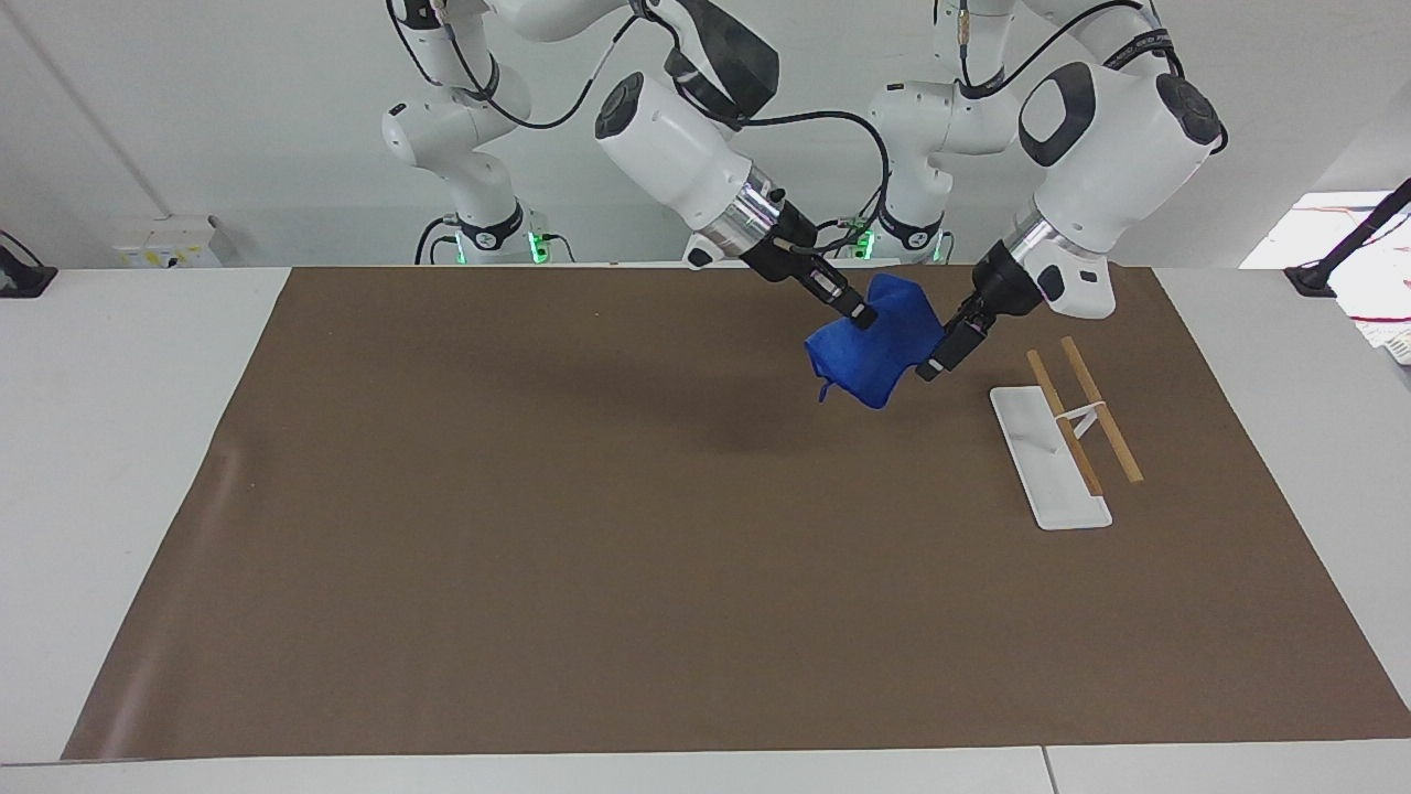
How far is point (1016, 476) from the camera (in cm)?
99.5
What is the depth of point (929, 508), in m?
0.969
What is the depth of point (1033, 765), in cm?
77.9
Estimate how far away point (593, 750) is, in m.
0.782
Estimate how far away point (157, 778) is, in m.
0.758
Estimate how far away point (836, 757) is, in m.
0.781
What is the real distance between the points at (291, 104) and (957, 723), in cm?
186.4
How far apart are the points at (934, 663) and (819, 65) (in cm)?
133.8
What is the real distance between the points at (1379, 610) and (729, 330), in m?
0.986
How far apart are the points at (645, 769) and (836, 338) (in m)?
0.538
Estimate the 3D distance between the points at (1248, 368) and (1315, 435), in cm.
13.8
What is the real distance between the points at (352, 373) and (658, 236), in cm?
108.8
